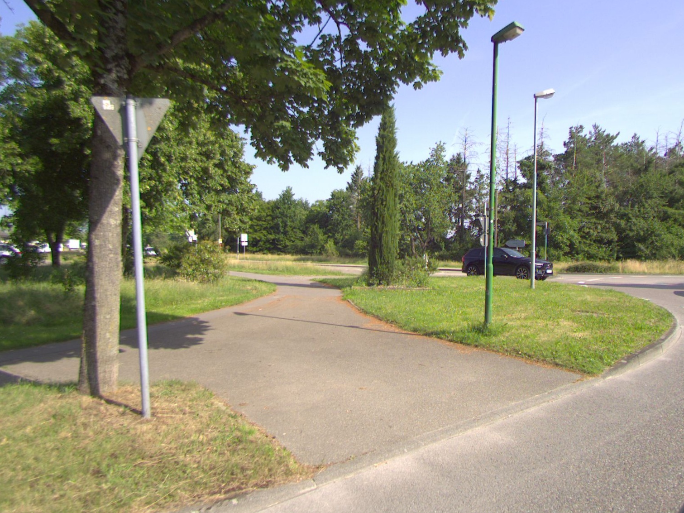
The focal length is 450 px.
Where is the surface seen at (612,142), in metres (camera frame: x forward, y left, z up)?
(57.54, -35.67, 14.46)

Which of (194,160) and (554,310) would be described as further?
(194,160)

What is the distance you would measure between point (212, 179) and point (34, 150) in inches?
207

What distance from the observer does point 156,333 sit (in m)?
8.21

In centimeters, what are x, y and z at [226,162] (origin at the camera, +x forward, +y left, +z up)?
(1738, 440, 344)

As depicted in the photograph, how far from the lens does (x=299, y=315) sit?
10.5m

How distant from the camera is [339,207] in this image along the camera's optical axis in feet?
254

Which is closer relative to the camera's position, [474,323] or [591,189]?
[474,323]

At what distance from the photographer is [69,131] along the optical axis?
38.3 feet

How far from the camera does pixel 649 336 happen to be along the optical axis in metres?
6.66

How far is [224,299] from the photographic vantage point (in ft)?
41.0

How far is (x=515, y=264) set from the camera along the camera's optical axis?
2139cm

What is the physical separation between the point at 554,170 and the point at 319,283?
147 feet

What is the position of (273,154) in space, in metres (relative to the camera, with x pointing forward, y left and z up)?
(7.67, 1.15, 1.67)

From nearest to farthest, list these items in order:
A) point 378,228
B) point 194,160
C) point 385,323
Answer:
point 385,323, point 194,160, point 378,228

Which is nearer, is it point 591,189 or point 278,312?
point 278,312

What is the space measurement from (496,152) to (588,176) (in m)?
44.6

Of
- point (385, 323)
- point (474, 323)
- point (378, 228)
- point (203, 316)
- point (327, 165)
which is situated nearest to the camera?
point (327, 165)

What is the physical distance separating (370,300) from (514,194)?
4226 centimetres

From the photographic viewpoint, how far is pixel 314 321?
377 inches

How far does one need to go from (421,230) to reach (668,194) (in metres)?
27.3

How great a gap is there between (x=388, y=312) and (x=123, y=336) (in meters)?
5.30

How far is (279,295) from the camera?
48.0ft
